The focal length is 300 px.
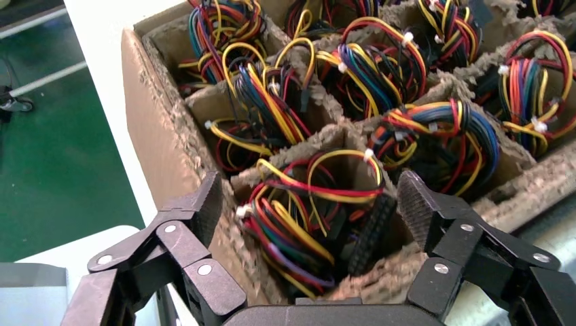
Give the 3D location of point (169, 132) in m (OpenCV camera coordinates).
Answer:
(-0.076, -0.021, 0.186)

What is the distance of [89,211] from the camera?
1.25m

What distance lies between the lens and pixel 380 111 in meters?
0.21

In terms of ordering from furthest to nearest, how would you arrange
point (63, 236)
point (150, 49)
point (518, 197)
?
point (63, 236)
point (150, 49)
point (518, 197)

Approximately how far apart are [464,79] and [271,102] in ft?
0.50

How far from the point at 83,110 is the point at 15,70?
1.674 feet

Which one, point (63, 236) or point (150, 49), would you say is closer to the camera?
point (150, 49)

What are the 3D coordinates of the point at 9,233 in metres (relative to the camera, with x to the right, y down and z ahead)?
(-1.179, 0.282, 1.234)

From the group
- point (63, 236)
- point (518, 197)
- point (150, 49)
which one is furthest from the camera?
point (63, 236)

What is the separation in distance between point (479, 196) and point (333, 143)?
0.12 meters

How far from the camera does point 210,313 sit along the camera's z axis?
0.07 metres

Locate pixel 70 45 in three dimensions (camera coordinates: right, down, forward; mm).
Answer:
(-1196, -658, 1602)

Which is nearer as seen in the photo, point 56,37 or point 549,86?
point 549,86

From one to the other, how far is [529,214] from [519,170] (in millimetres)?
46

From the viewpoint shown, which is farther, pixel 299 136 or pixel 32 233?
pixel 32 233

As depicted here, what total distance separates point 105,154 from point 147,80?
4.474 ft

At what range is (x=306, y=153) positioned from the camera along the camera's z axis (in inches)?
7.71

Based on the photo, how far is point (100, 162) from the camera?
1.33m

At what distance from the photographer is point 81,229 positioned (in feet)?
4.03

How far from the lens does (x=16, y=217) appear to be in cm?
125.8

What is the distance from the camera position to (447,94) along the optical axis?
8.74 inches

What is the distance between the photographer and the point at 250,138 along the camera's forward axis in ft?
0.74

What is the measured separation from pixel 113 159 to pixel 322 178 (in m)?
1.39
